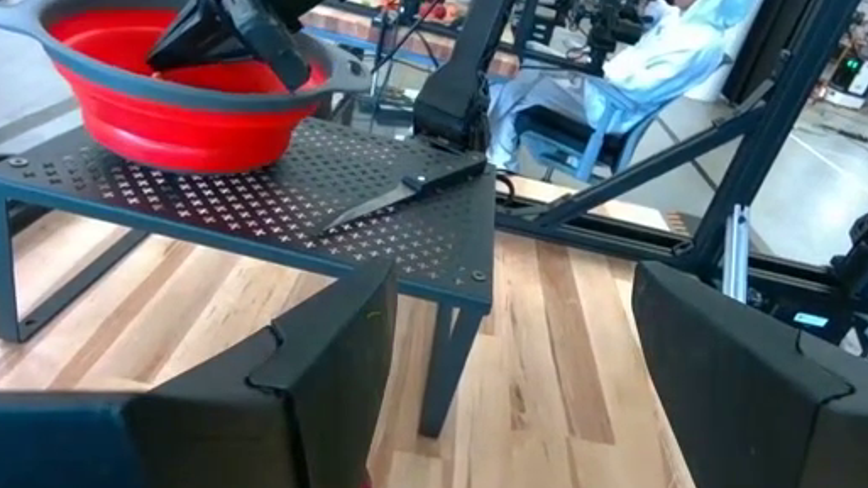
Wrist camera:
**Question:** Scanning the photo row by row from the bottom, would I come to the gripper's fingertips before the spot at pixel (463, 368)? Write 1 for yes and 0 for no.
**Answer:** 0

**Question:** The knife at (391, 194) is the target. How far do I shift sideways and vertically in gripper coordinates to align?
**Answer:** 6.9 centimetres to the left, 8.4 centimetres down

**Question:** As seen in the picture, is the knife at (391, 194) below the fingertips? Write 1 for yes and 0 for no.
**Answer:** 0

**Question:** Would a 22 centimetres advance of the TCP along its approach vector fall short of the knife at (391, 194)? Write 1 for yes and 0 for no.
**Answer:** 1

